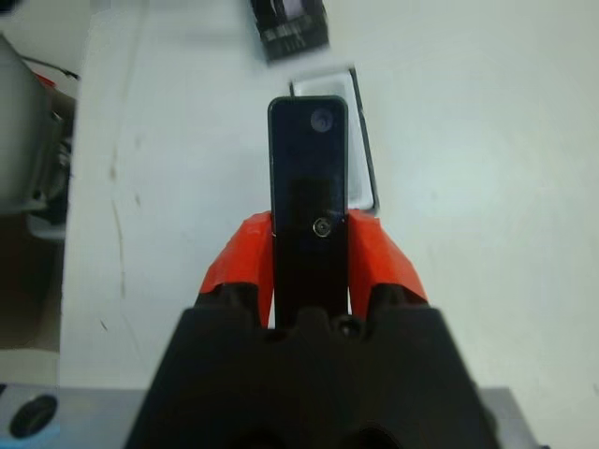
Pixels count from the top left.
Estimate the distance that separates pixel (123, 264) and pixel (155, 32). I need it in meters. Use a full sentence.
From pixel (123, 264) to pixel (155, 32) it is 0.205 m.
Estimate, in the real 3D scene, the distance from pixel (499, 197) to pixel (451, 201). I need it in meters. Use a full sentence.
From pixel (499, 197) to pixel (451, 201) it is 0.031 m.
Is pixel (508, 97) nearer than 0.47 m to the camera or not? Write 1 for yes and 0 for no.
1
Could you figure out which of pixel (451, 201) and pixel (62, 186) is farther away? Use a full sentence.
Of pixel (451, 201) and pixel (62, 186), the more remote from the camera is pixel (62, 186).
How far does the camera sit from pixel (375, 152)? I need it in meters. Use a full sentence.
From the lens, pixel (375, 152) is about 0.203 m away.
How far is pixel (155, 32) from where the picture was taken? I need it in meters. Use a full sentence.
In camera coordinates, pixel (155, 32) has a depth of 0.244 m.
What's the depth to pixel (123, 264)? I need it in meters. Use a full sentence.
The estimated depth of pixel (123, 264) from the camera is 0.215 m.
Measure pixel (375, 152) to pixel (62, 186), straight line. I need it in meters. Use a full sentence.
The distance separating pixel (375, 152) and pixel (62, 186) is roughly 0.300 m.
